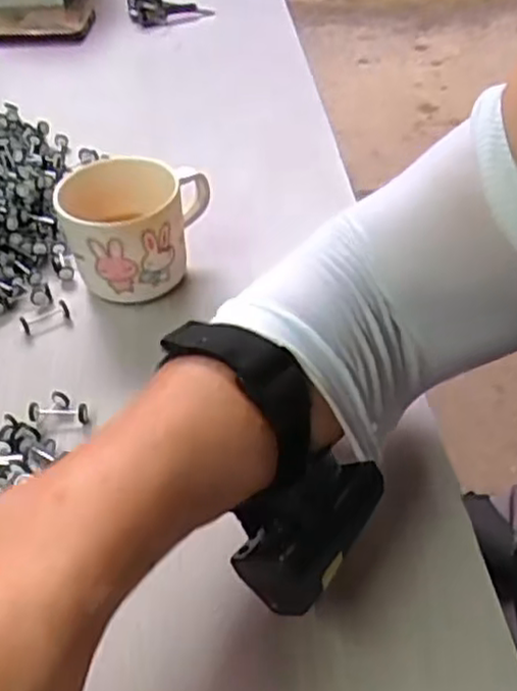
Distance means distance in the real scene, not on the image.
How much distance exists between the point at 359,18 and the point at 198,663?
278.3 cm

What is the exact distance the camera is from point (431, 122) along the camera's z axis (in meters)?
2.281

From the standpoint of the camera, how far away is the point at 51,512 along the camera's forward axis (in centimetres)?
21.6

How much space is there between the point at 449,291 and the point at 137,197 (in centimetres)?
25.6

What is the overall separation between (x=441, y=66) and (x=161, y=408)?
265.7cm

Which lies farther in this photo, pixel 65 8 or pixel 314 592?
pixel 65 8

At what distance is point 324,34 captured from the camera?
99.26 inches

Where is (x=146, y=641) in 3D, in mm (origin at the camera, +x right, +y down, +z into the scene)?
(-47, 124, 294)

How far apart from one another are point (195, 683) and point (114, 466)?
0.114 meters

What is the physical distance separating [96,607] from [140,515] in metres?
0.031

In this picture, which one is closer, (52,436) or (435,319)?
(435,319)

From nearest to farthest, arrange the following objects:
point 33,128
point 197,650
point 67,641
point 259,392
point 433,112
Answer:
point 67,641 → point 259,392 → point 197,650 → point 33,128 → point 433,112

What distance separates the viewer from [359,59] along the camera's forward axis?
246.3 cm

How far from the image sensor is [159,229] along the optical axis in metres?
0.431

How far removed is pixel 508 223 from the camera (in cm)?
25.7

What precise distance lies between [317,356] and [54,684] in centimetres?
15.1

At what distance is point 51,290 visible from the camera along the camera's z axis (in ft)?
1.561

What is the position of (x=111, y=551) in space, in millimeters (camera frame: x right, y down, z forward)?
(-45, 63, 216)

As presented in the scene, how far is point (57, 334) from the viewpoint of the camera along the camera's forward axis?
1.488 feet

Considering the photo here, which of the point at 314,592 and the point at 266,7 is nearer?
the point at 314,592

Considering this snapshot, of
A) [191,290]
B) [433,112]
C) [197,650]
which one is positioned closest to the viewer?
[197,650]

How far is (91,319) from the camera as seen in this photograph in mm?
462

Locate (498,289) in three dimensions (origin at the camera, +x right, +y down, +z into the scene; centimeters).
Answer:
(9.4, -2.2, 28.3)
